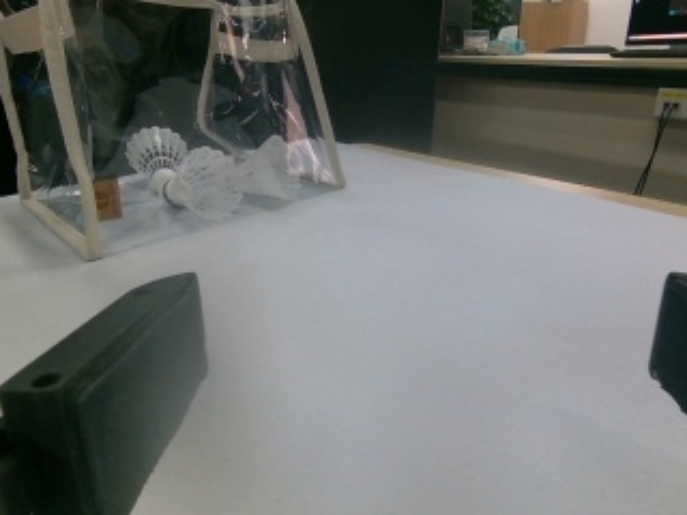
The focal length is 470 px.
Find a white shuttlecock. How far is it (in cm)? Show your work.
Position in the image: (194, 187)
Opposite edges: (176, 167), (239, 199)
Apparent size = √((239 − 176)² + (199 − 167)²) = 71 px
Physical size ≈ 6.3 cm
Depth = focal length × physical size ÷ apparent size = 470 × 6.3 ÷ 71 = 41.7 cm
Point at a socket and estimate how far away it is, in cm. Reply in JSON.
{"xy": [675, 97], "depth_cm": 118.4}
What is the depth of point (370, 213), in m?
0.426
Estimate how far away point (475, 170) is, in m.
0.545
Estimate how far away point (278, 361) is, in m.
0.232
